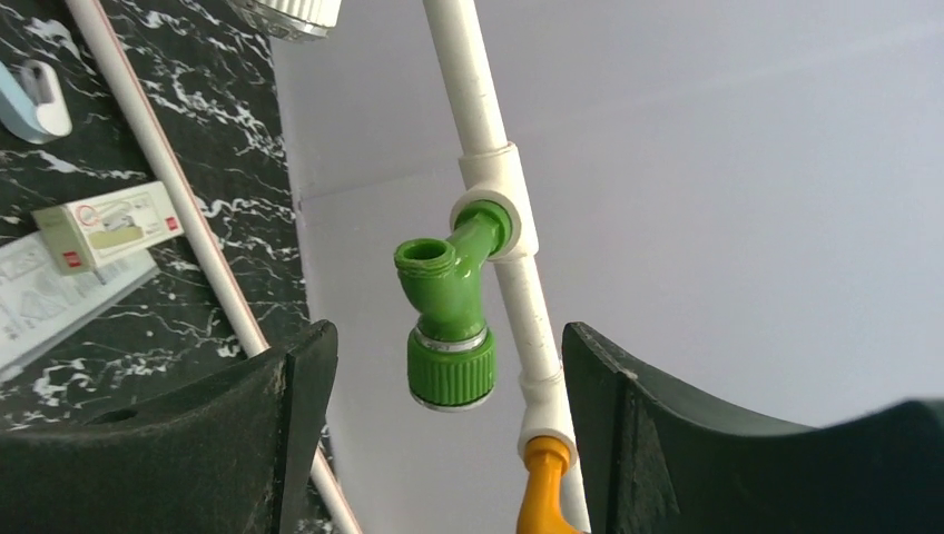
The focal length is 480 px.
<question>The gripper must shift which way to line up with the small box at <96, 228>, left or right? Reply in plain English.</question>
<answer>Left.</answer>
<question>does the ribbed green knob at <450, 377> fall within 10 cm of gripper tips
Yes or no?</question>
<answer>Yes</answer>
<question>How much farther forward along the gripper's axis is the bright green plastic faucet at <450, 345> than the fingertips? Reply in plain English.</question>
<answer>Something like 1.7 cm.</answer>
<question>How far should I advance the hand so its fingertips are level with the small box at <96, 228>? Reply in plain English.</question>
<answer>19.7 cm along the approach axis.</answer>
